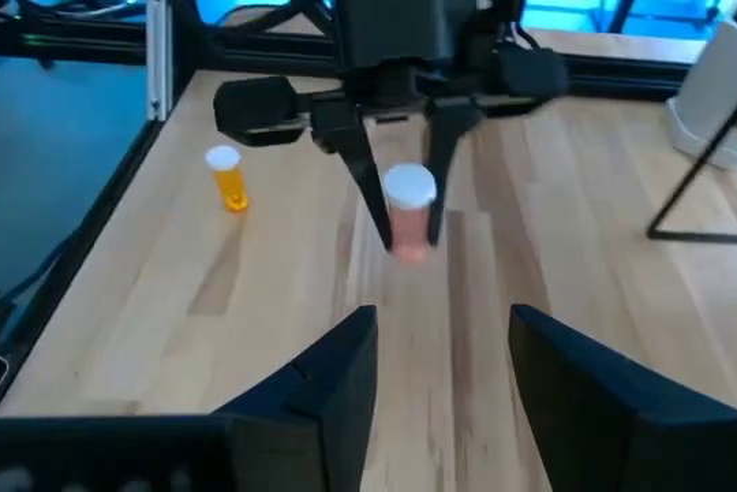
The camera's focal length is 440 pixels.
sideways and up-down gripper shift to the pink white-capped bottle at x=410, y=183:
1.0 cm to the left, 0.6 cm up
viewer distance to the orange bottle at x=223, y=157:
38.0 cm
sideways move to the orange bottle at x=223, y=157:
17.2 cm to the left
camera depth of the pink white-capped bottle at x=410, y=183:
22.7 cm
